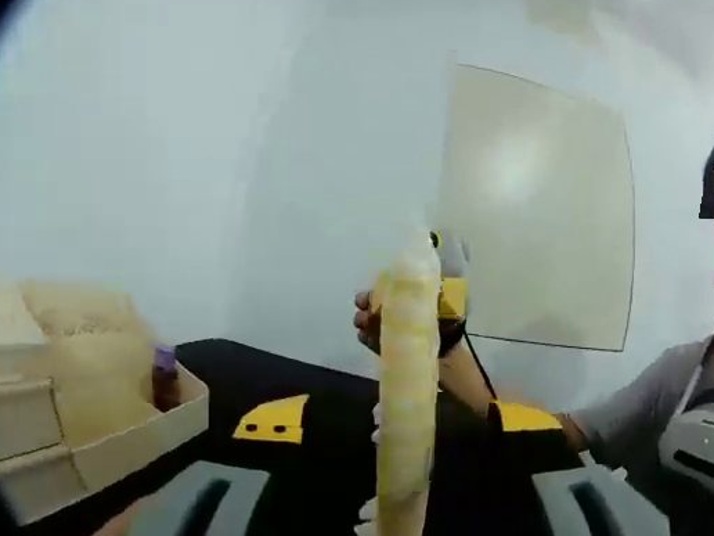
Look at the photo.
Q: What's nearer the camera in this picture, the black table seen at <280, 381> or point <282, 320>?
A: the black table seen at <280, 381>
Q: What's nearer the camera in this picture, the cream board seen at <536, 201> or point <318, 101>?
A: the cream board seen at <536, 201>
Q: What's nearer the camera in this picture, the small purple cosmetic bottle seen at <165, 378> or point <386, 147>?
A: the small purple cosmetic bottle seen at <165, 378>
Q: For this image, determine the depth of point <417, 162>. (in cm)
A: 67.9 cm
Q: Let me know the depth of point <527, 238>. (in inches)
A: 24.0 in
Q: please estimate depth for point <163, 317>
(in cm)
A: 55.0 cm
